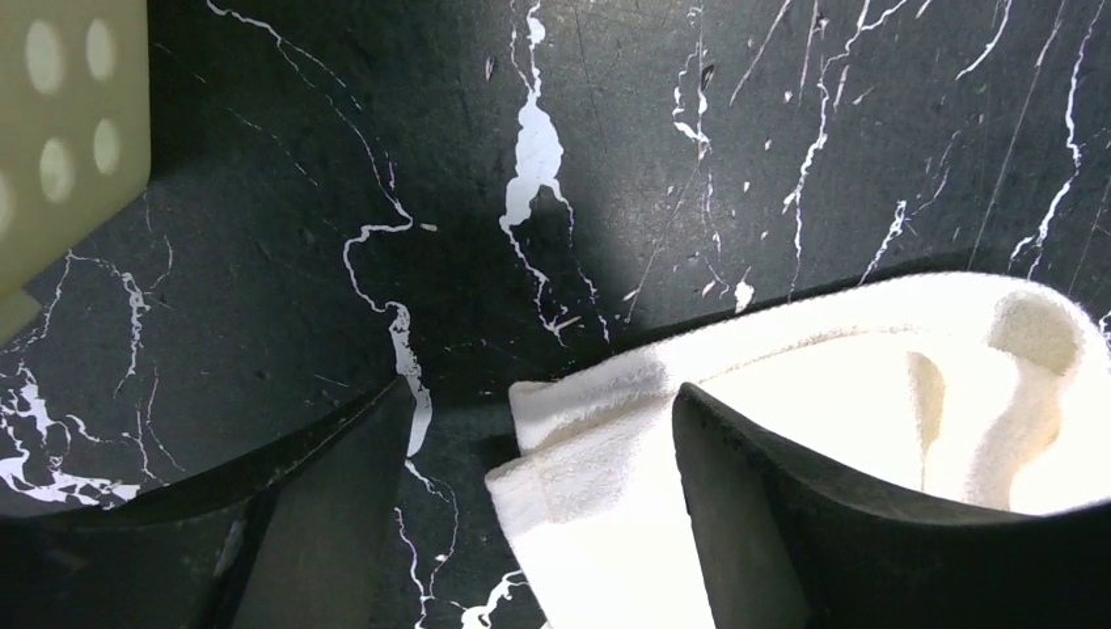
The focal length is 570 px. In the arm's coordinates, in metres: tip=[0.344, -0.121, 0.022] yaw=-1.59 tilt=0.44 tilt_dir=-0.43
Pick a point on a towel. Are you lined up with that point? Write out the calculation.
Towel: at (932, 376)
Where the gripper would land: (534, 380)
Offset right in the picture ~ 0.117 m
Offset up in the picture ~ -0.007 m
Picture right, in the arm's axes = (cos(yaw), sin(yaw)) = (cos(-1.59), sin(-1.59)) = (-0.019, -1.000)
Picture up, in the arm's axes = (-sin(yaw), cos(yaw)) = (1.000, -0.019)
Move = offset right * picture right + offset up * picture up = 0.117 * (-0.019, -1.000) + (-0.007) * (1.000, -0.019) = (-0.009, -0.117) m
New position = tip + move = (0.344, -0.121) + (-0.009, -0.117) = (0.335, -0.238) m
Length of the move = sqrt((-0.009)**2 + (-0.117)**2) = 0.117 m
Lined up (within 0.02 m)? 0.117 >= 0.02, so no
